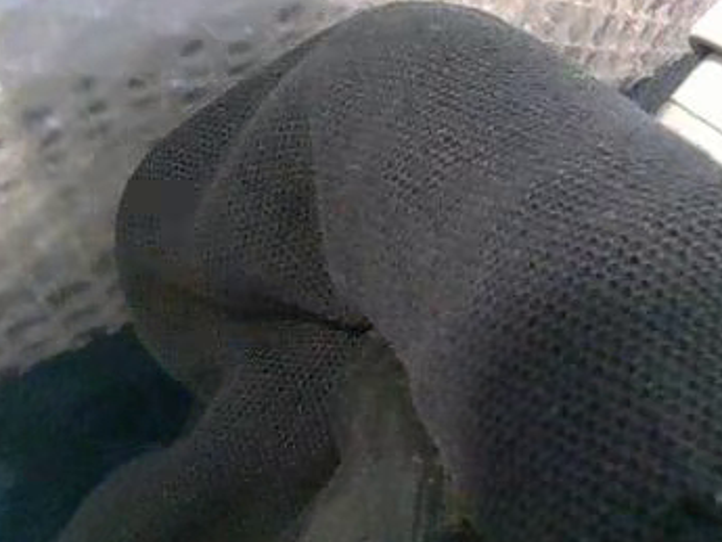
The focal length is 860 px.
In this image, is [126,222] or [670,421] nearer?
[670,421]

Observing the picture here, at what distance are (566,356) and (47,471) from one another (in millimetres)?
153

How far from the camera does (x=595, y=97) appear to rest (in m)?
0.068

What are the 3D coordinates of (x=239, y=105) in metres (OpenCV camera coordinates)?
(-0.014, -0.020, 0.105)

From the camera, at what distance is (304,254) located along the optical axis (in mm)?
96

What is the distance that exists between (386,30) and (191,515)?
7.1 cm

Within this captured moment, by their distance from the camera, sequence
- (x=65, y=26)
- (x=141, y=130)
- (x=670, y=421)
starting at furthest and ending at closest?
(x=141, y=130) → (x=65, y=26) → (x=670, y=421)

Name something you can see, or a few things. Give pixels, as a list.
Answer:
- black mesh garment (555, 321)

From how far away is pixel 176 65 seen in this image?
118mm

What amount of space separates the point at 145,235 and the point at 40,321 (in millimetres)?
40

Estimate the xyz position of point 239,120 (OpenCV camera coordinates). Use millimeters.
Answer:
(-14, -18, 105)

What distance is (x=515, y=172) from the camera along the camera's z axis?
0.061 m

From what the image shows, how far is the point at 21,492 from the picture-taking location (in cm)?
18.3

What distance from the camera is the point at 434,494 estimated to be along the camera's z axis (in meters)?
0.062

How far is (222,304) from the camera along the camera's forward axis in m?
0.111

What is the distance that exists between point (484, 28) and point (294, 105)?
2.3 centimetres

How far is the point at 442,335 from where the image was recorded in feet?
0.197

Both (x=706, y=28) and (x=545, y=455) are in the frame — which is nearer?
(x=545, y=455)
